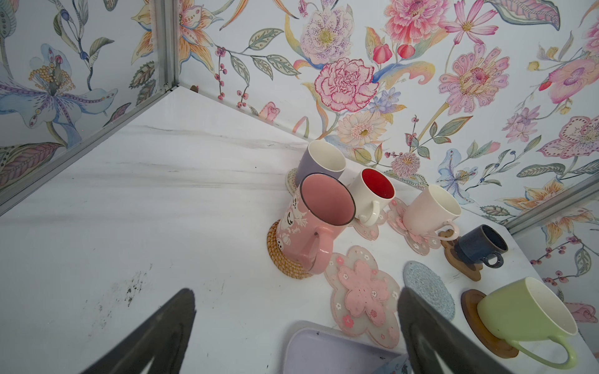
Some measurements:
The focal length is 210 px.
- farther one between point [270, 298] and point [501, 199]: point [501, 199]
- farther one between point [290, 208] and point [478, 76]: point [478, 76]
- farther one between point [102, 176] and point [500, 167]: point [500, 167]
